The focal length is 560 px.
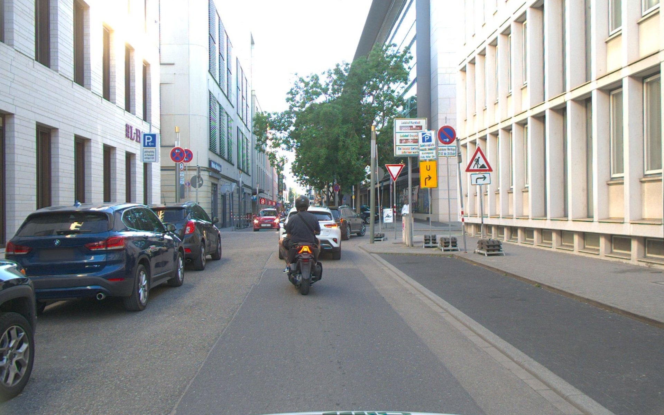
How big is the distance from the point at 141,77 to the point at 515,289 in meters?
18.9

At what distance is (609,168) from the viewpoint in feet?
43.5

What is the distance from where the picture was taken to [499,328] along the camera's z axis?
7.13 meters

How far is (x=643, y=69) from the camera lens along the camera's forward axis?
11515mm

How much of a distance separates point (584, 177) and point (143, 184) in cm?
1725

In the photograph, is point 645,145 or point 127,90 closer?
point 645,145

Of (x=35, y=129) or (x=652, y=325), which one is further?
(x=35, y=129)

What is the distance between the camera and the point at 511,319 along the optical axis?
7549 millimetres

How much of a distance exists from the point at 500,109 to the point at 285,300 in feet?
43.8

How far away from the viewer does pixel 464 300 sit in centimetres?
912

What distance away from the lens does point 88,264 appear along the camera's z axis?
25.1 ft

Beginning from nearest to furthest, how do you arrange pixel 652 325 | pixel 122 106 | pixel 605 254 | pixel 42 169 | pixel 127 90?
1. pixel 652 325
2. pixel 605 254
3. pixel 42 169
4. pixel 122 106
5. pixel 127 90

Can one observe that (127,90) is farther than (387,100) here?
No

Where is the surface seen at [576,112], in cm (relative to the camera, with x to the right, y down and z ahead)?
(623, -228, 1456)

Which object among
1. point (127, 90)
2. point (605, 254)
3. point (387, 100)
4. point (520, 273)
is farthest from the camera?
point (387, 100)

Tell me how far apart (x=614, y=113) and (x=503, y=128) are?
6.50 meters

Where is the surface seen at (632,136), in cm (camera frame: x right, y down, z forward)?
(633, -138, 1199)

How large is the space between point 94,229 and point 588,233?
12.0 metres

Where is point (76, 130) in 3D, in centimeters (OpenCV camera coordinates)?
(-780, -211, 1668)

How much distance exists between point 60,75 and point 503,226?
1534 cm

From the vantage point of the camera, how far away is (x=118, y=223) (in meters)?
8.04

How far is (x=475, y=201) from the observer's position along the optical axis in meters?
23.5

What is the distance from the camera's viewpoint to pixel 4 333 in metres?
4.41
